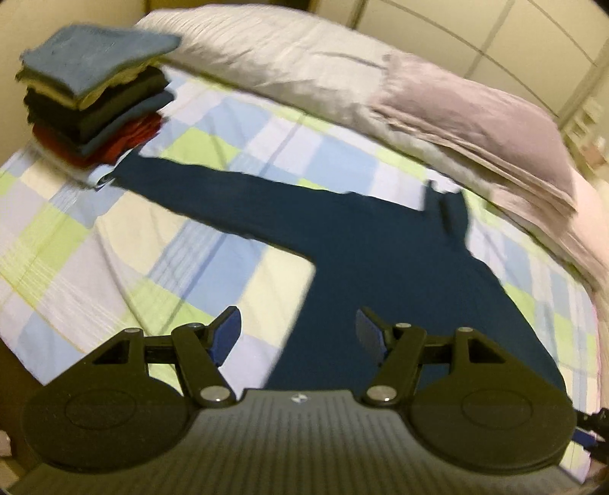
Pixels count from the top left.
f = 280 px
<question>What distance is the spot at pixel (273, 85) from the camera at?</question>
<answer>66.7 cm</answer>
<question>Check which of the spot at pixel (313, 149) and the spot at pixel (144, 273) is farther from the camera.</question>
<answer>the spot at pixel (313, 149)</answer>
<question>Along the viewing direction, how far away is the spot at pixel (113, 215)?</question>
<answer>41.9 cm</answer>
